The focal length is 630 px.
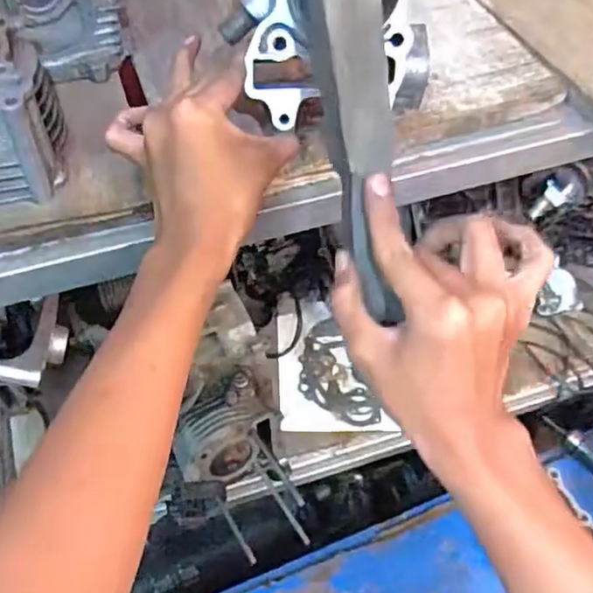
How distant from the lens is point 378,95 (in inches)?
13.36

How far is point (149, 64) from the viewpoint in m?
0.507

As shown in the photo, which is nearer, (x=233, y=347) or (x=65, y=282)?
(x=65, y=282)

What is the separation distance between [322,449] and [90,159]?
2.115 ft

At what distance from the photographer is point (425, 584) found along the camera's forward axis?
86.7cm

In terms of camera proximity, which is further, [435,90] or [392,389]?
[435,90]

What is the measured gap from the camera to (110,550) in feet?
0.987

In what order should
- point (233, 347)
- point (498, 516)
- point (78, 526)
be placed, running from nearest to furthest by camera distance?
point (78, 526) → point (498, 516) → point (233, 347)

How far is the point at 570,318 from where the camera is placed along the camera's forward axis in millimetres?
1066

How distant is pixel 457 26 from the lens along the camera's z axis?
1.779ft

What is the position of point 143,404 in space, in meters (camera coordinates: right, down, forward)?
(-0.081, 0.056, 0.326)

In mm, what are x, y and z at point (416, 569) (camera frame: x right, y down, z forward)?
(157, 366, 879)

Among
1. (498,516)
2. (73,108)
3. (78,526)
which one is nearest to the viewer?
(78,526)

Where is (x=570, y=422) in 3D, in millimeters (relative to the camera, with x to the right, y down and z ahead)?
(571, 265, 1412)

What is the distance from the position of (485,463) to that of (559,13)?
1.396 ft

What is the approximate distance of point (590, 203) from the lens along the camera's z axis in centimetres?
113.3

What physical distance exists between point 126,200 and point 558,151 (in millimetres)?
323

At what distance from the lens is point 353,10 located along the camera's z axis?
327 mm

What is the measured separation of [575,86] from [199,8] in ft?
1.052

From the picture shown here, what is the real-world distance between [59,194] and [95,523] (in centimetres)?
21.4

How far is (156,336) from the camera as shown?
34.1 cm

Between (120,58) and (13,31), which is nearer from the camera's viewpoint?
(13,31)

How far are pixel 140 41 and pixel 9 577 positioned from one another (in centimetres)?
43.3
